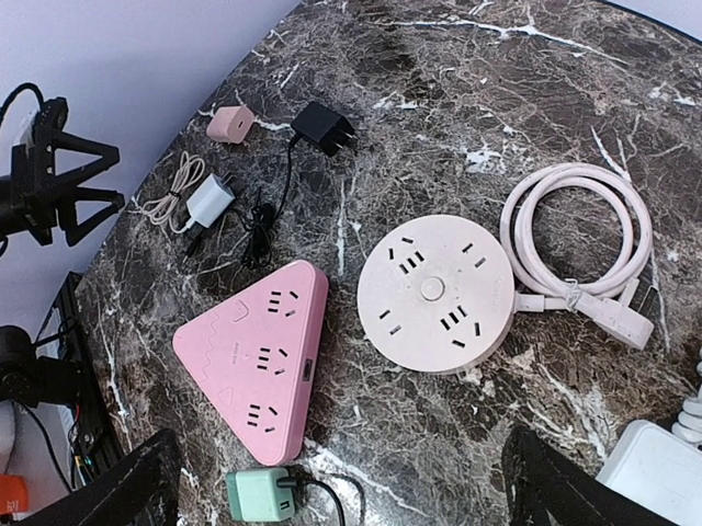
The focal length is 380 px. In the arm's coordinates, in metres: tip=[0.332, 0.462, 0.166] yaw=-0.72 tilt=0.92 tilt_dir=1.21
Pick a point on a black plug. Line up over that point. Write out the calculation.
Black plug: pixel (327, 130)
Going straight down, the gripper lands at: (443, 425)
Offset right in the image: about -0.070 m
Offset up in the image: about 0.238 m
Image right, in the arm's axes = (cos(yaw), sin(yaw)) = (cos(-0.72), sin(-0.72)) = (0.752, -0.659)
Image up, in the arm's axes = (-sin(yaw), cos(yaw)) = (0.659, 0.752)
Move = offset right * image right + offset up * image up = -0.070 * (0.752, -0.659) + 0.238 * (0.659, 0.752) = (0.104, 0.225) m
Target = tip + move = (0.332, 0.462) + (0.104, 0.225) = (0.436, 0.687) m
Distance to move = sqrt(0.104^2 + 0.225^2) = 0.248 m
Lined up already (within 0.02 m)? 0.248 >= 0.02, so no
